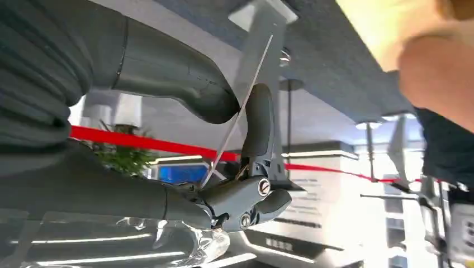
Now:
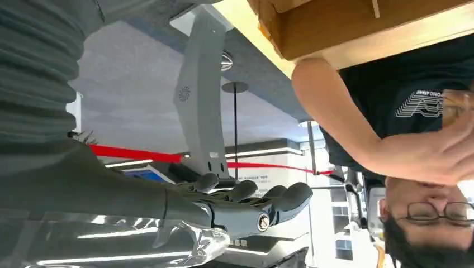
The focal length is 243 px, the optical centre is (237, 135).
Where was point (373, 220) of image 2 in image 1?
[456, 243]
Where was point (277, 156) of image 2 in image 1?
[328, 159]
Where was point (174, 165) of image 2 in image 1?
[230, 163]
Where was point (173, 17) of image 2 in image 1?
[232, 11]
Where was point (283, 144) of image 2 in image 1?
[335, 146]
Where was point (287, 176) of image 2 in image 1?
[339, 180]
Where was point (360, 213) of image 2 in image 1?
[437, 233]
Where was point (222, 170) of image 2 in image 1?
[279, 171]
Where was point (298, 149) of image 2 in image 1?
[352, 153]
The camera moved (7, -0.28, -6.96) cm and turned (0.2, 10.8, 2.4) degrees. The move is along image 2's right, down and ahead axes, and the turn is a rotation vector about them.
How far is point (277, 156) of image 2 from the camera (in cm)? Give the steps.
Match in image 1: (328, 159)
Lens distortion: small
Corrected for the turn = (328, 159) rotated by (-0.2, -10.8, -2.4) degrees = (280, 156)
Disparity in x = 280 - 277 = 3 px, too small to triangulate
Depth by eye ≈ 564.7 cm
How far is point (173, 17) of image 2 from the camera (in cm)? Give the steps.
Match in image 1: (232, 11)
Lens distortion: small
Corrected for the turn = (232, 11) rotated by (-0.2, -10.8, -2.4) degrees = (180, 10)
Disparity in x = 180 - 173 = 7 px, too small to triangulate
Depth by eye ≈ 154.2 cm
